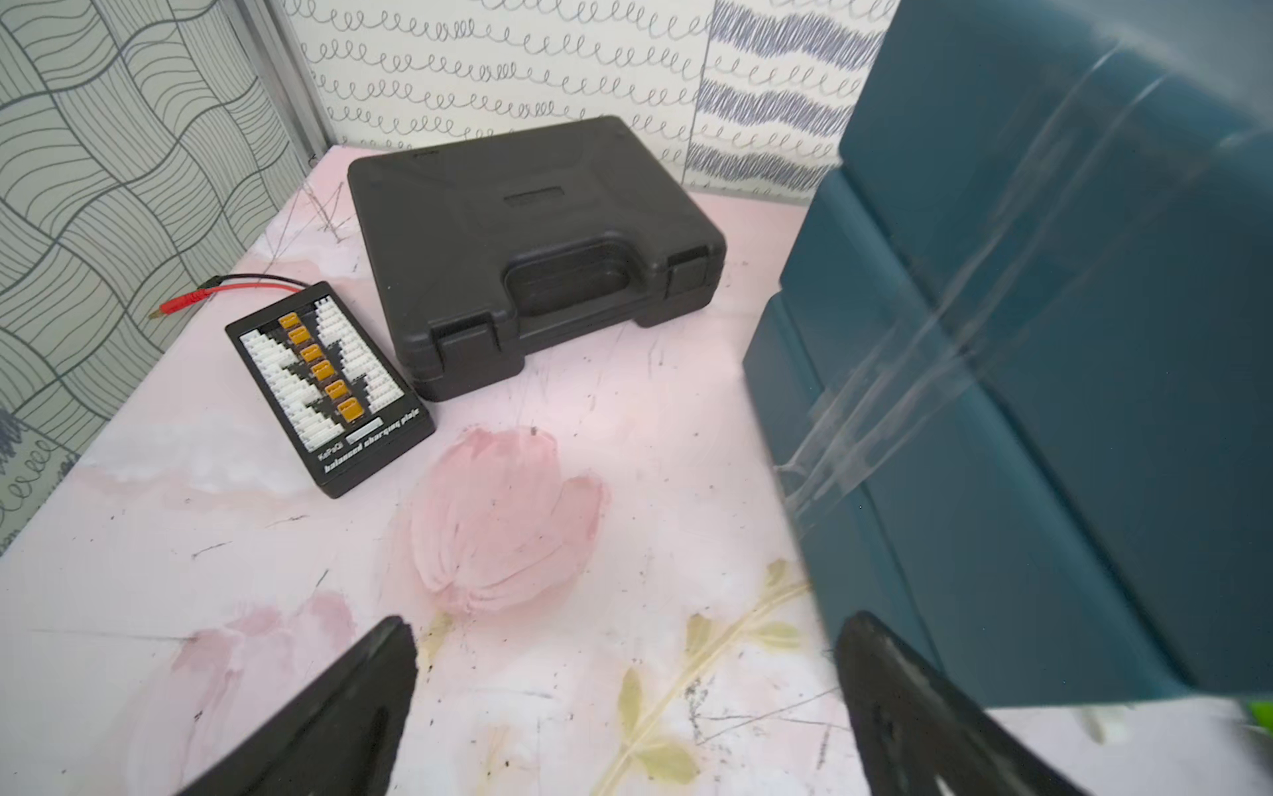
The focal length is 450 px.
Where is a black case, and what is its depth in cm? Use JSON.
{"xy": [537, 236], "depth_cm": 29.9}
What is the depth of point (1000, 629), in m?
0.133
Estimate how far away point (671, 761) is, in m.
0.204
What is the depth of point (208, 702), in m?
0.202
